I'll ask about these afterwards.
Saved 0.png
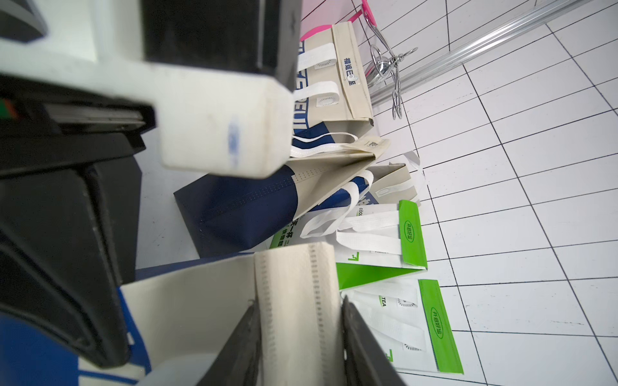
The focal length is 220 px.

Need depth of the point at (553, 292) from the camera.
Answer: 379 mm
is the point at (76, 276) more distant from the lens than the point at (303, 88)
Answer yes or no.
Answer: no
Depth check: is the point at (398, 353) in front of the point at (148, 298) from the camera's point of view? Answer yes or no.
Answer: no
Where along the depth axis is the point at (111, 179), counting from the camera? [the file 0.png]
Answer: 85 mm
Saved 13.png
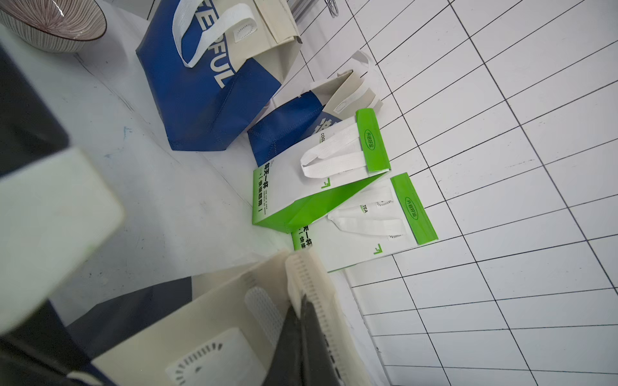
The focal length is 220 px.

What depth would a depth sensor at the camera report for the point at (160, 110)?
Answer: 341 mm
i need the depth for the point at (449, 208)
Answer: 479 mm
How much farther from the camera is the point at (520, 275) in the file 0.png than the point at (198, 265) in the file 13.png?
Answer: 80 mm
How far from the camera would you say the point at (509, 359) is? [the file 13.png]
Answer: 444 mm
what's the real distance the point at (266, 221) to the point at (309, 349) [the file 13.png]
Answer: 360 mm
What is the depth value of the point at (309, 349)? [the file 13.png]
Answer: 67 mm
